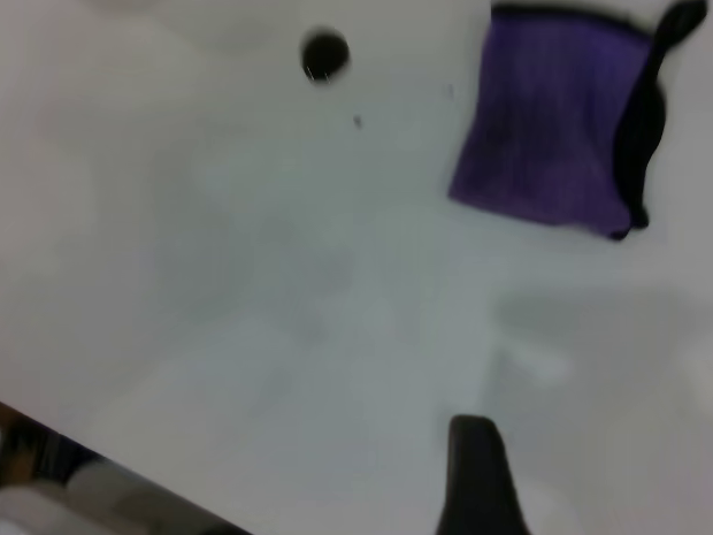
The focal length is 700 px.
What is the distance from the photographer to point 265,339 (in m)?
0.406

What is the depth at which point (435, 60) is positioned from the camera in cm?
41.0

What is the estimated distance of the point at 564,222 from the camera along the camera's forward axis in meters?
0.373

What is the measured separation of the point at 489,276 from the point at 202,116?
0.199m

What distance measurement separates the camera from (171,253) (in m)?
0.424

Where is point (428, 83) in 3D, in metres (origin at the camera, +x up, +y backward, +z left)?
(0.107, -0.409, -0.042)

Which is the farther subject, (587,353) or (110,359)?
(110,359)

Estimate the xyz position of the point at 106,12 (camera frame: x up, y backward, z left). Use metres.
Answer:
(0.164, -0.453, 0.161)

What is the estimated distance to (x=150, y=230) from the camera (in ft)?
1.405

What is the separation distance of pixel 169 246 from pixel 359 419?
0.155 metres

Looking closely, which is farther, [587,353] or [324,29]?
[324,29]

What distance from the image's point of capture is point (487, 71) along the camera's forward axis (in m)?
0.390

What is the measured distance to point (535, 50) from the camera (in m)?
0.383

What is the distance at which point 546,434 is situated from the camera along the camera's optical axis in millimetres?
372

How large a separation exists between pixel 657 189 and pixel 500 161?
0.083m

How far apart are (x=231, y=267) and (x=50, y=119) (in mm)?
158

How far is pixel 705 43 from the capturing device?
38.3 centimetres

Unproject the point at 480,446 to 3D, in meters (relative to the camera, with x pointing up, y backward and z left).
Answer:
(-0.028, -0.110, -0.019)

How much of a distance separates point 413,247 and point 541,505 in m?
0.153

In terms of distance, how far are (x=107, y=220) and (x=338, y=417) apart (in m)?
0.188
